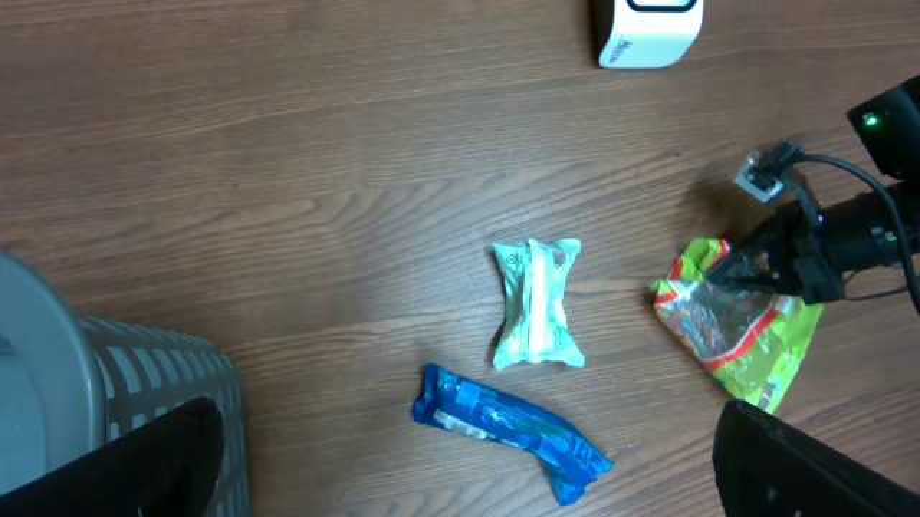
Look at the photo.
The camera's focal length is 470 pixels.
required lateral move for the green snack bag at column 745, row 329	Right.
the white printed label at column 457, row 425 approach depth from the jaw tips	0.226 meters.
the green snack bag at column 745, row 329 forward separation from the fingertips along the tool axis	0.292 meters.
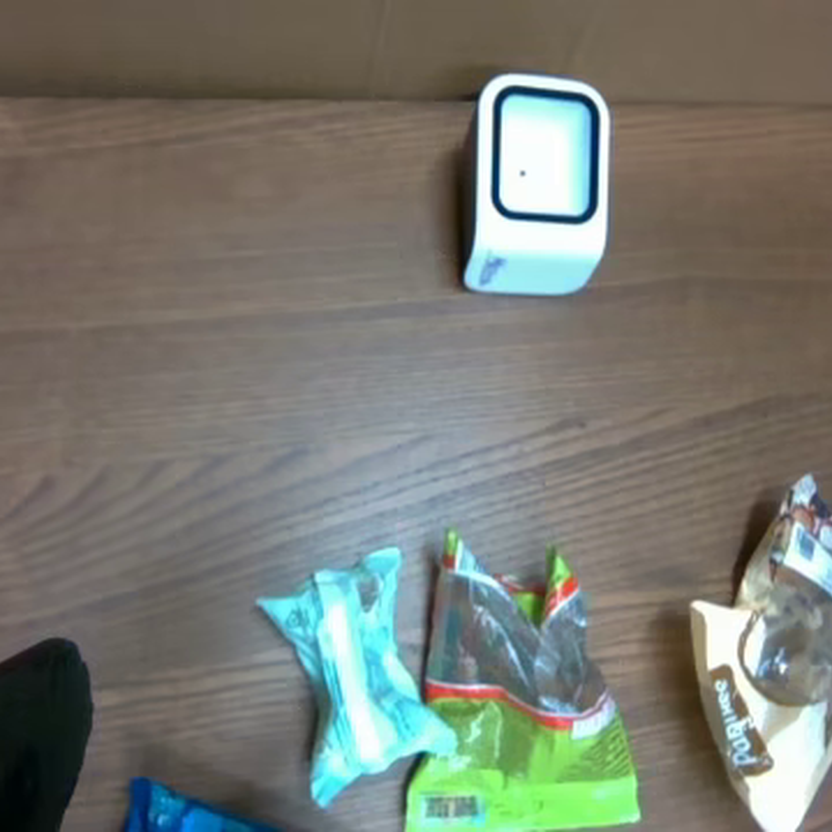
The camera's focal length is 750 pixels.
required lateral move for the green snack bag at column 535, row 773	Right.
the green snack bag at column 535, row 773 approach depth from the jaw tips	0.224 meters.
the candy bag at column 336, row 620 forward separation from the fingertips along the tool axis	0.246 meters.
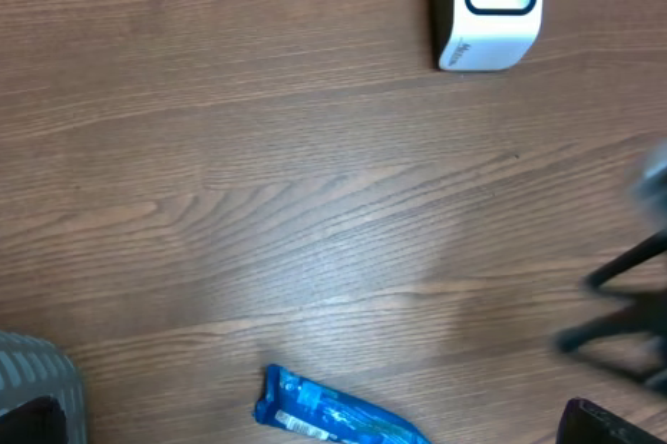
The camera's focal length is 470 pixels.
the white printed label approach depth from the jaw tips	0.226 meters.
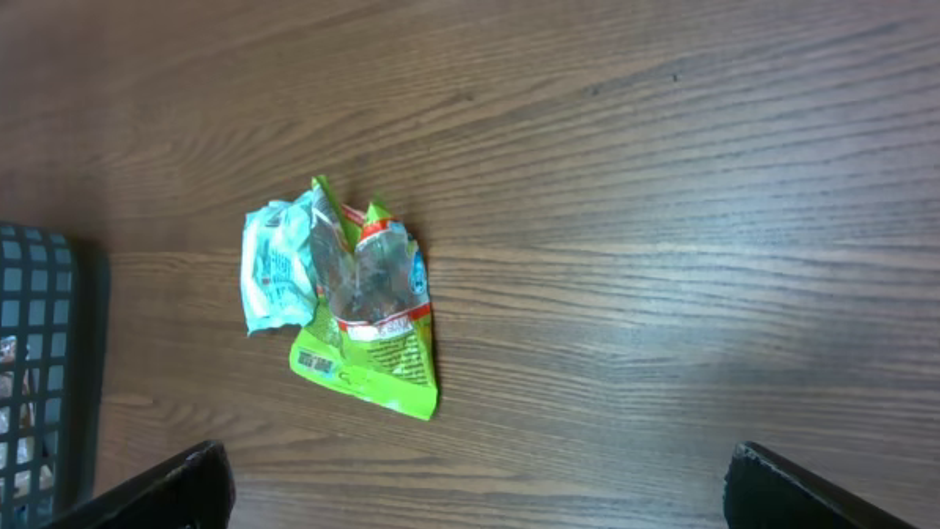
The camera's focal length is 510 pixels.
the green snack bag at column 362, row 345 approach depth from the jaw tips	0.253 meters.
